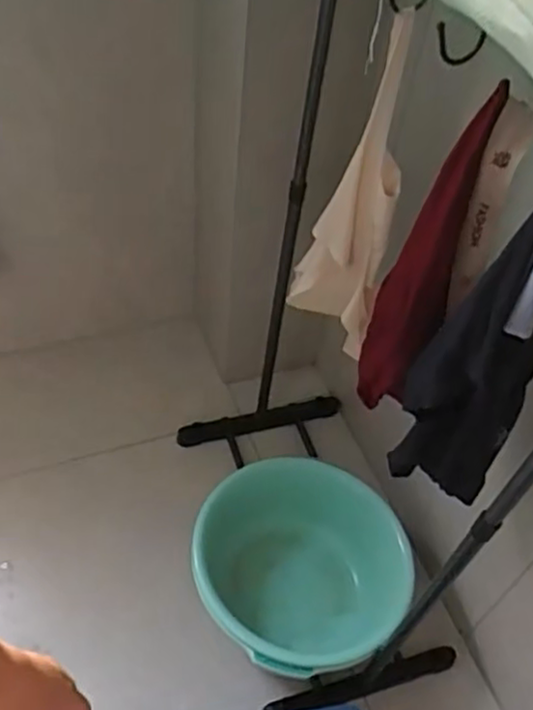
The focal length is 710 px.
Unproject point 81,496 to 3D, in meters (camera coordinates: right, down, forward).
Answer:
(-0.381, 0.292, 1.459)

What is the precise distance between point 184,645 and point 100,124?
3.244ft

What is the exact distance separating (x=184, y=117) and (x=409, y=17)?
61.3 cm

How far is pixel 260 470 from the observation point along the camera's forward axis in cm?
130.2

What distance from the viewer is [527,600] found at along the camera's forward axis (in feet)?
3.57

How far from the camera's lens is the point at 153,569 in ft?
4.59

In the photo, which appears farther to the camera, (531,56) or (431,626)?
(431,626)

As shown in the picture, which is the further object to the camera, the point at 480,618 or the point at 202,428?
the point at 202,428

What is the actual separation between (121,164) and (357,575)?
0.91 m

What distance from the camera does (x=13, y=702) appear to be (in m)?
0.45

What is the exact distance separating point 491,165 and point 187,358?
3.562 ft

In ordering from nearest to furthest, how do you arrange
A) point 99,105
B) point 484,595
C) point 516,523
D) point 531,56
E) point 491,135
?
point 531,56 → point 491,135 → point 516,523 → point 484,595 → point 99,105

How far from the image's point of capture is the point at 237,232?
5.024 ft

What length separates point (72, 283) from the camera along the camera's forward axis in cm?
159.1

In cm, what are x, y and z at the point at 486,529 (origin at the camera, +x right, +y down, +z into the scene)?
(24.0, 19.1, 76.3)

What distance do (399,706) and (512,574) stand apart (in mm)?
350

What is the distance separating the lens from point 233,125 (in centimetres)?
133.4

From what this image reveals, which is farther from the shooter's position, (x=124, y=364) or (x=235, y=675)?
(x=124, y=364)

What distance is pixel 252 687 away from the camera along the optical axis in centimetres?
126.3

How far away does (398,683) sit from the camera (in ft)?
4.18

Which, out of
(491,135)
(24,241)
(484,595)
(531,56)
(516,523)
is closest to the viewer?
(531,56)

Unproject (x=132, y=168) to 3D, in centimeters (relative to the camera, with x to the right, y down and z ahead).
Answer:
(-26.4, -36.6, 143.9)

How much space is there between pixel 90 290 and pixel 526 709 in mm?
1195
